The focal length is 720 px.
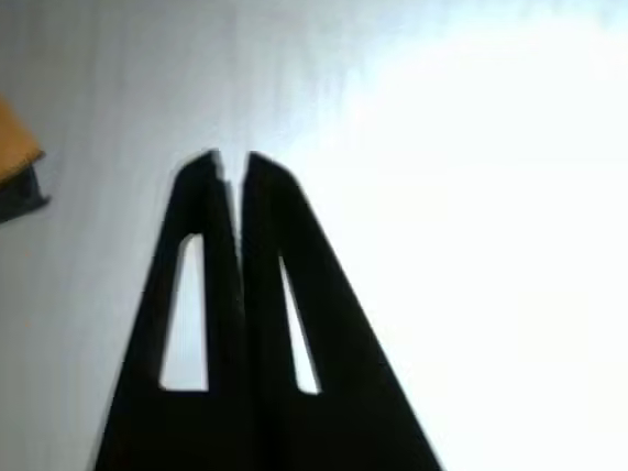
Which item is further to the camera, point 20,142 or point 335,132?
point 335,132

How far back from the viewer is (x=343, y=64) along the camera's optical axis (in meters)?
0.511

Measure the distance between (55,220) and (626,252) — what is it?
41.7 centimetres

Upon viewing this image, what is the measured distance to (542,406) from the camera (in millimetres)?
542

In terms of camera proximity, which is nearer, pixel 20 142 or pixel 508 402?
pixel 20 142

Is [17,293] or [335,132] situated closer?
[17,293]

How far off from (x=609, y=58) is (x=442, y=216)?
0.648ft

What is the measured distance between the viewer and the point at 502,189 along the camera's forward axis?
1.802 ft

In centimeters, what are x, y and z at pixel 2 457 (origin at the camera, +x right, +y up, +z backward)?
(-18.1, -13.1, -39.7)

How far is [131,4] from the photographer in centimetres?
45.5

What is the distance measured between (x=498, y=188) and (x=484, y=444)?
0.582 feet

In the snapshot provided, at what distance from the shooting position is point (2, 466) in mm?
397

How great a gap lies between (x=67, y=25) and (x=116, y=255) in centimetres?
15.3

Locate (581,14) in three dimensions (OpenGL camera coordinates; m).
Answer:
(0.201, 0.171, -0.595)

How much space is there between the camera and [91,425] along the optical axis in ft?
1.376

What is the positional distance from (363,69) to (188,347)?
231mm

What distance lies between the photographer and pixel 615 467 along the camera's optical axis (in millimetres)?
560

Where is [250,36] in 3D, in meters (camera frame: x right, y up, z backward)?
(-0.044, 0.136, -0.485)

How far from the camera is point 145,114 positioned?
451 mm

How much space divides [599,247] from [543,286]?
58mm

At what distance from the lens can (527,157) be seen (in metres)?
0.561
